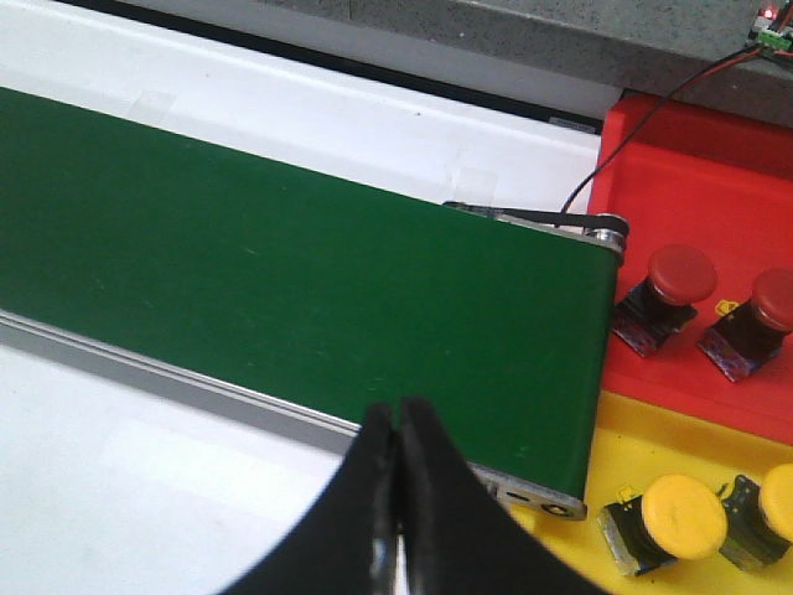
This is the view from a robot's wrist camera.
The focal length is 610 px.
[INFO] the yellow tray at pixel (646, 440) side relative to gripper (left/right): right
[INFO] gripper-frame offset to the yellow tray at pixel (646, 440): right: 0.149 meters; down: 0.148 meters; forward: 0.218 meters
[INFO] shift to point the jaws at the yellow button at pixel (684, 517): right: 0.129 meters; down: 0.127 meters
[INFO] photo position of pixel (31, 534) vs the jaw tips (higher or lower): lower
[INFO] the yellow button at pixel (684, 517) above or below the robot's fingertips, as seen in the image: below
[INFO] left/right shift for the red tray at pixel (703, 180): right: 0.236 meters
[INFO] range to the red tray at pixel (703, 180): 0.479 meters
